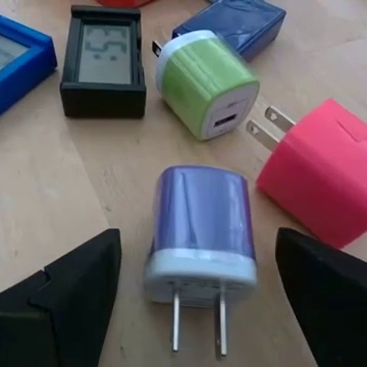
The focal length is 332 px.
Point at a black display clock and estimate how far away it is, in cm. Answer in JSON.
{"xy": [104, 59], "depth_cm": 14.6}
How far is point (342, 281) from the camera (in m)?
0.072
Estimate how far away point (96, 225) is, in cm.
11.6
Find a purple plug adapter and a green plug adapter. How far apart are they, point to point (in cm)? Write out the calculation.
Purple plug adapter: at (202, 234), depth ≈ 8.7 cm
Green plug adapter: at (207, 84), depth ≈ 12.4 cm
Gap in the image plane ≈ 5.1 cm
Depth gap = 12.4 - 8.7 = 3.7 cm
Distance = √(gap in the image plane² + depth gap²) = √(5.1² + 3.7²) = 6.3 cm
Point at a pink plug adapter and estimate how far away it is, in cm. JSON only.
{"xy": [340, 172], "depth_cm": 10.1}
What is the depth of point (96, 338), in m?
0.082
